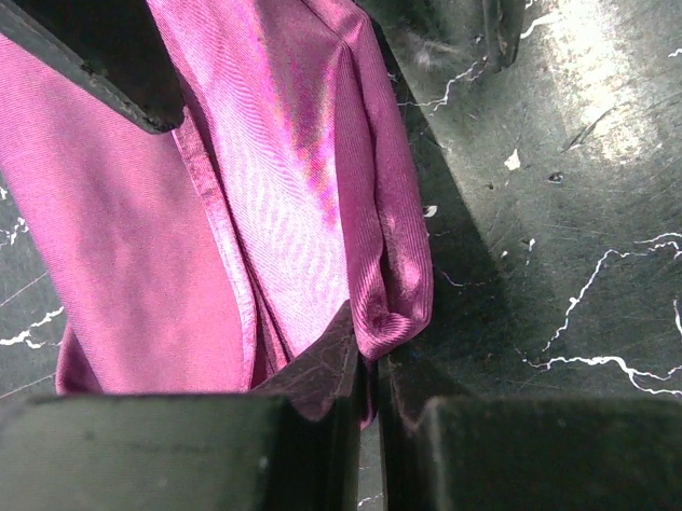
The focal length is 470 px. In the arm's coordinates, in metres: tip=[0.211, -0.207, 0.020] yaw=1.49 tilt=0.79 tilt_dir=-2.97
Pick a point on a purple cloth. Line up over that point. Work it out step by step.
Purple cloth: pixel (218, 228)
Spot straight below the gripper: (376, 306)
Offset right in the picture ≈ -0.055 m
Offset up in the picture ≈ 0.026 m
Picture right, in the arm's axes = (cos(yaw), sin(yaw)) = (cos(1.49), sin(1.49)) = (0.081, 0.997)
Picture up, in the arm's axes = (-sin(yaw), cos(yaw)) = (-0.997, 0.081)
Move = offset right × picture right + offset up × picture up = -0.055 × (0.081, 0.997) + 0.026 × (-0.997, 0.081) = (-0.030, -0.053) m
New position = tip + move = (0.211, -0.207) + (-0.030, -0.053) = (0.181, -0.260) m
Length of the move = √((-0.030)² + (-0.053)²) = 0.061 m
Lined up before the move (within 0.02 m)? 0.061 ≥ 0.02, so no
